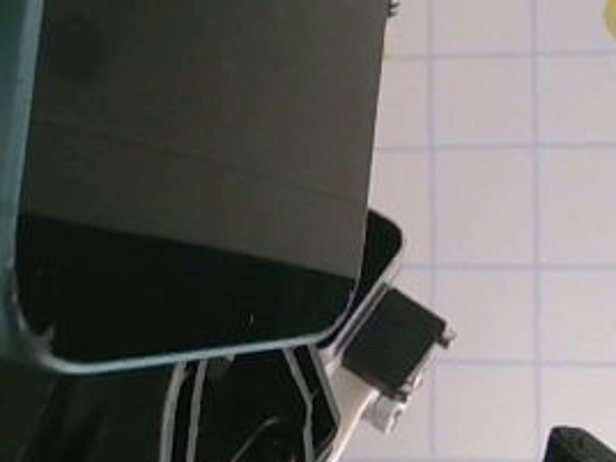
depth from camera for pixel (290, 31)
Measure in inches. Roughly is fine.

~5 in

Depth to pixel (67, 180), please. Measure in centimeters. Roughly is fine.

~9 cm

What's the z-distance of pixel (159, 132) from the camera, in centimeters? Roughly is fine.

~10 cm

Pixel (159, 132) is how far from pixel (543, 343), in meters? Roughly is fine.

~0.58 m

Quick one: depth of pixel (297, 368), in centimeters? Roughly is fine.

~16 cm

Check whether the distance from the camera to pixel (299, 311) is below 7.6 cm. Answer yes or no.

No

